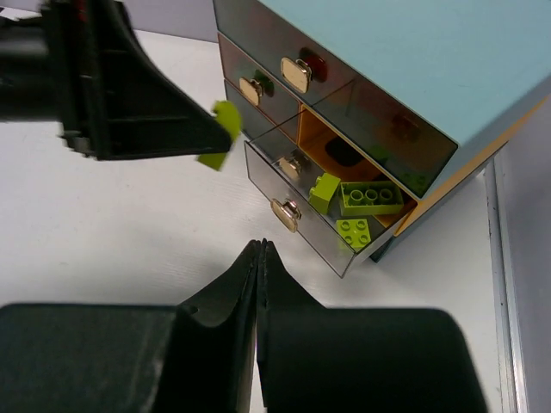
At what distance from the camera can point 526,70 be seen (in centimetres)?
27.3

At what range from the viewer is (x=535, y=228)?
1.496 ft

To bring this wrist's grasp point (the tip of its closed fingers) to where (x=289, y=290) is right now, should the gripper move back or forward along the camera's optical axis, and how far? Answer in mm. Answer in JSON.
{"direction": "back", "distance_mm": 59}

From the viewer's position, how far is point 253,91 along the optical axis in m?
0.414

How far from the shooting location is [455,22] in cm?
30.7

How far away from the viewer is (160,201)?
48.0cm

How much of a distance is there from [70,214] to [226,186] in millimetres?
222

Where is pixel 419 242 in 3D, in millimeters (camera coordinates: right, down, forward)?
(194, 41, 452)

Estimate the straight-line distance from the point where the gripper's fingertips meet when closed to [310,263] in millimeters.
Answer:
296

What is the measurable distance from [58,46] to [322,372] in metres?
0.220

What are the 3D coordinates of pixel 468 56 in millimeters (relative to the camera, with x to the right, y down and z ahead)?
(164, -132, 283)

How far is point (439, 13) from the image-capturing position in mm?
314

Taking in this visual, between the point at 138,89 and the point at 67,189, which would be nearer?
the point at 138,89

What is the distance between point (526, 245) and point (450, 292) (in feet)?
0.456

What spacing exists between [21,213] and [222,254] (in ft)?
0.962

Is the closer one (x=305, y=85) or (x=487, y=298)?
(x=305, y=85)

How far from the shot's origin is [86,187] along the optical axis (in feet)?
1.613

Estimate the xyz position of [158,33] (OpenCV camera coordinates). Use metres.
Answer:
(-0.236, -0.360, 0.674)

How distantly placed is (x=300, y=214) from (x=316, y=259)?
0.125 m

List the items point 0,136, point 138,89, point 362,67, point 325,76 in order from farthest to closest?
point 0,136 → point 325,76 → point 362,67 → point 138,89

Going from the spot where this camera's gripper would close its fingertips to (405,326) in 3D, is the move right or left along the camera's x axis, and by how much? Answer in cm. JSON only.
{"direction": "right", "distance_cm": 1.9}

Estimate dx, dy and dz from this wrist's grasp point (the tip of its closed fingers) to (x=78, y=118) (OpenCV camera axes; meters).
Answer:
(-0.109, -0.071, 0.046)

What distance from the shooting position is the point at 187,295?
0.415 metres

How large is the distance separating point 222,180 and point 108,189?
6.59 inches

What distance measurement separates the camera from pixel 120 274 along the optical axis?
0.427m

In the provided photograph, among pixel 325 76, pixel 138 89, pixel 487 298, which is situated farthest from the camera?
pixel 487 298
